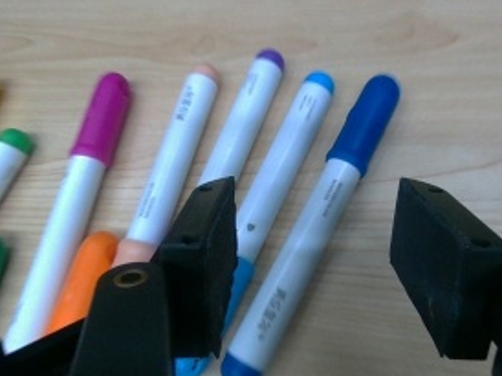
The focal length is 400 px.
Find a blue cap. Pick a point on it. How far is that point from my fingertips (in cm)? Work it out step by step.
Where the fingertips would meet: at (307, 215), depth ≈ 11.2 cm
Blue cap: at (372, 110), depth ≈ 16.1 cm
Ahead = object depth - fingertip depth = 16.1 - 11.2 = 4.9 cm
Right of the fingertips ≈ 3.0 cm
Down from the fingertips ≈ -3.9 cm
Straight-line distance = √(ahead² + right² + down²) = √(4.9² + 3.0² + (-3.9)²) = 6.9 cm
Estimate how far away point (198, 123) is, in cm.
17.6
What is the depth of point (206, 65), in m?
0.189
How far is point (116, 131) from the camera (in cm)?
18.5
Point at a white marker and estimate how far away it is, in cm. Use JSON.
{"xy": [275, 303], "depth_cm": 13.9}
